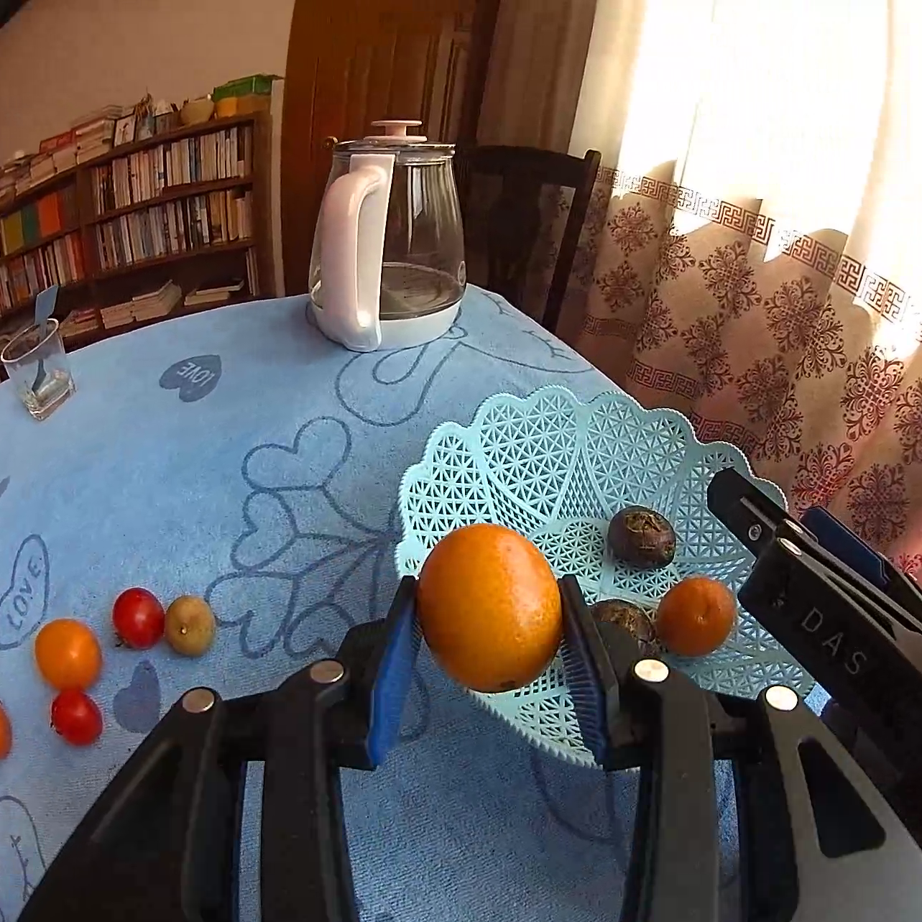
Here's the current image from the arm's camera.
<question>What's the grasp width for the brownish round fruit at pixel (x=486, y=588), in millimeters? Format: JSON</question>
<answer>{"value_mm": 34}</answer>
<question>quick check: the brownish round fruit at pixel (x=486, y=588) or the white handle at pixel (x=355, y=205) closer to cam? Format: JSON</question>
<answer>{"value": "brownish round fruit"}</answer>
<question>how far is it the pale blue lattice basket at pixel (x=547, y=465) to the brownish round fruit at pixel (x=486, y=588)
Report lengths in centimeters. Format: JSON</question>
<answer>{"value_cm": 17}</answer>
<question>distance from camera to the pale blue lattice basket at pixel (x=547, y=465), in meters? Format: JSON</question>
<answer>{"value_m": 0.26}</answer>
